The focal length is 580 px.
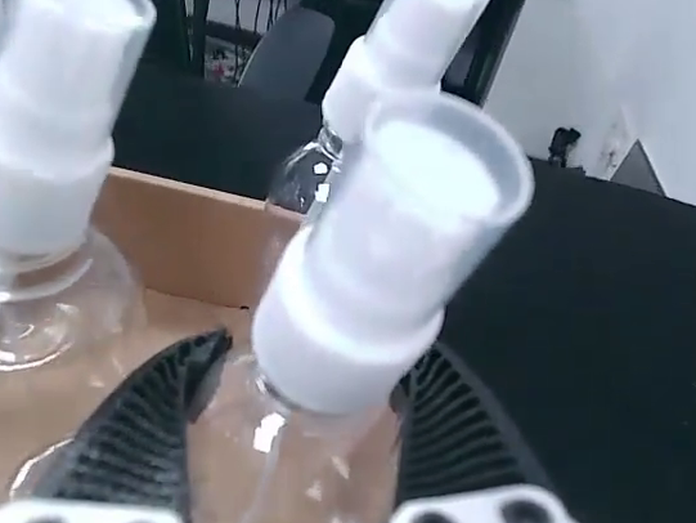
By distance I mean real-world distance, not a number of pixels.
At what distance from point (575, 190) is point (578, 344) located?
0.120 m

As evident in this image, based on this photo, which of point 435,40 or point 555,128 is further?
point 555,128

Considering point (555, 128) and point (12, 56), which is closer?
point (12, 56)

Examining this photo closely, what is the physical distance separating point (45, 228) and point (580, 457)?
19.8cm

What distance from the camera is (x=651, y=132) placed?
1.278 meters

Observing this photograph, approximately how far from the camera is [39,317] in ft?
0.361

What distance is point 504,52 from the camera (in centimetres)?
176.0

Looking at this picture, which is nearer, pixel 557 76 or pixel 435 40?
pixel 435 40

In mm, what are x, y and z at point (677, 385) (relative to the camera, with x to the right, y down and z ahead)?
(137, 51, 250)

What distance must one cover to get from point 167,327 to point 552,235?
19.7 cm

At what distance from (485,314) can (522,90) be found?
1697mm

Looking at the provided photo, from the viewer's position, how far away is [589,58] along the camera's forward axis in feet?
5.401

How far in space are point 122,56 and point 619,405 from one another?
0.225 meters

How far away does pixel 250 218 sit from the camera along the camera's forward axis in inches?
8.53

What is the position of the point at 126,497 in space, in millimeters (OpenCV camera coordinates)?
(-31, 33, 84)

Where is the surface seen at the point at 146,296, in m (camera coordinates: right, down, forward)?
(-0.082, 0.014, 0.238)

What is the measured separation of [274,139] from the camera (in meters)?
0.325

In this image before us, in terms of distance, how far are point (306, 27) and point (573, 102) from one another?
50.02 inches

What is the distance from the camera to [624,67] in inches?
61.10

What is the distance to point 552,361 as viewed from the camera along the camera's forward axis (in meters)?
0.248

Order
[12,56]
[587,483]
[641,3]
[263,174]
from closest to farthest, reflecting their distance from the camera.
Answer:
[12,56], [587,483], [263,174], [641,3]

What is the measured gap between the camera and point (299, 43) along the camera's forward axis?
2.173ft

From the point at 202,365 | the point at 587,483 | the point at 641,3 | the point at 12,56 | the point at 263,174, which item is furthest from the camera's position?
the point at 641,3
